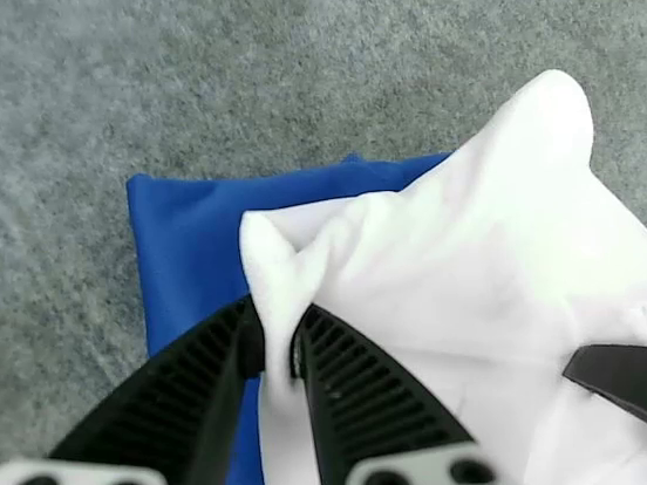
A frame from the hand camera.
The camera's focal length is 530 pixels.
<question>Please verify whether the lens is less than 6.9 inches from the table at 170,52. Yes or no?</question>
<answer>no</answer>
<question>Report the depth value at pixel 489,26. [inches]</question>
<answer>12.5 inches</answer>
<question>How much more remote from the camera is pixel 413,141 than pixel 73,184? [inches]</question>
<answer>2.9 inches</answer>
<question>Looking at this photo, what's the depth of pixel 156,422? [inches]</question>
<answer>3.5 inches</answer>
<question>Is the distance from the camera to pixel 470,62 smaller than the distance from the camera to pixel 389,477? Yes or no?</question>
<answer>no</answer>
